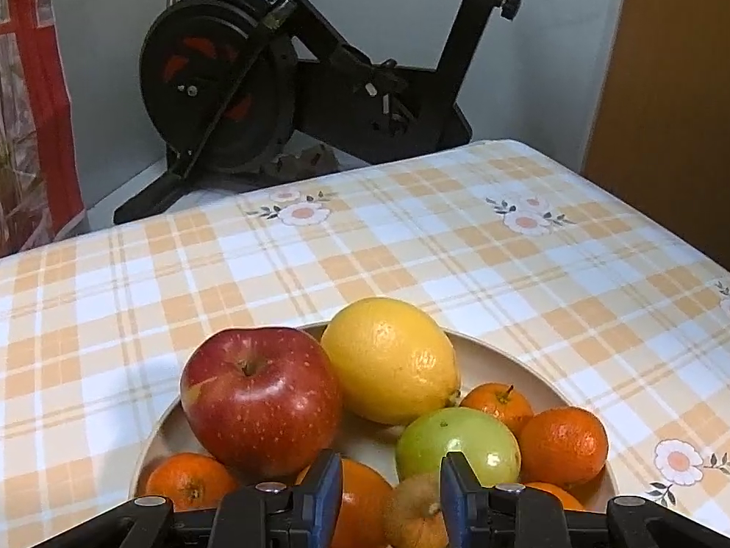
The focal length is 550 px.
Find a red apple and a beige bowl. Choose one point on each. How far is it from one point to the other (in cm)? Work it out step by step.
Red apple: at (262, 400), depth ~ 19.4 cm
Beige bowl: at (512, 368), depth ~ 25.9 cm
Difference across the image ~ 10.5 cm
Depth difference = 25.9 - 19.4 = 6.5 cm
Total distance = sqrt(difference across the image**2 + depth difference**2) = sqrt(10.5**2 + 6.5**2) = 12.3 cm
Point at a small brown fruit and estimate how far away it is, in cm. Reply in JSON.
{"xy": [416, 514], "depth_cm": 16.3}
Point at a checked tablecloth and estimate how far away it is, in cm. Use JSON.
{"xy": [547, 277], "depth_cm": 36.1}
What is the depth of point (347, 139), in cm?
117.9
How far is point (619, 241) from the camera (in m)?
0.406
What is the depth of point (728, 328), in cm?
33.4
